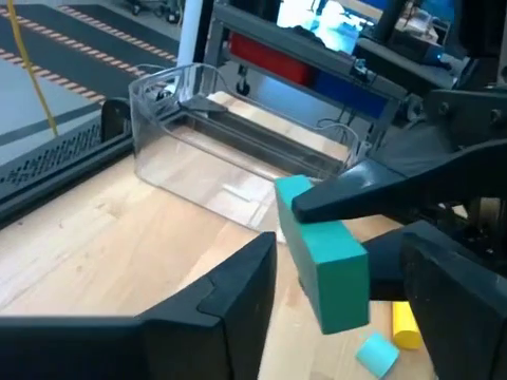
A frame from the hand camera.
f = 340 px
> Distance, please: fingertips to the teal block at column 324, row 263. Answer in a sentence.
It's 0.021 m.
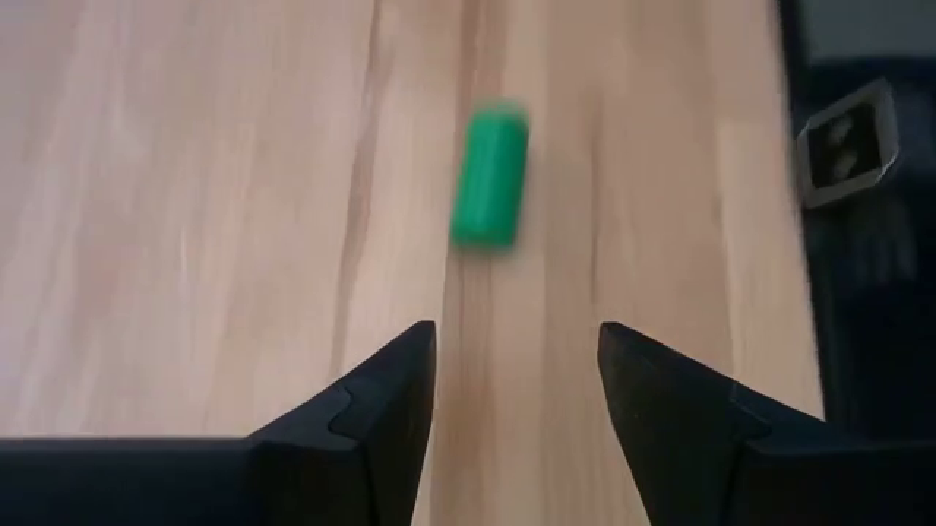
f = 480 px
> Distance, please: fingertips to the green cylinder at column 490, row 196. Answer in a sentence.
It's 0.112 m.
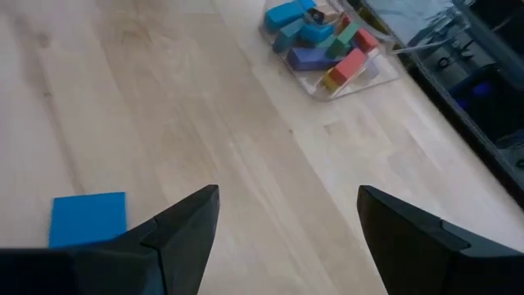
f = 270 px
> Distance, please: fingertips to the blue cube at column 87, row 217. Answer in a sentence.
It's 0.126 m.
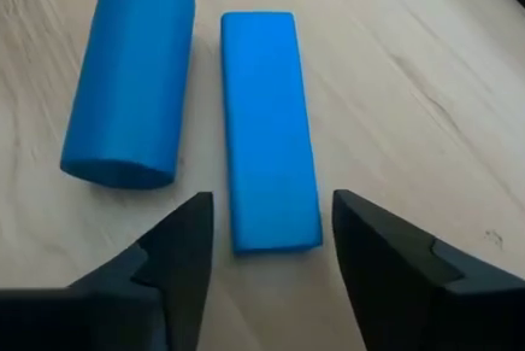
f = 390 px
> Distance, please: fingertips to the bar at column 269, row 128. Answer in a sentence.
It's 0.022 m.
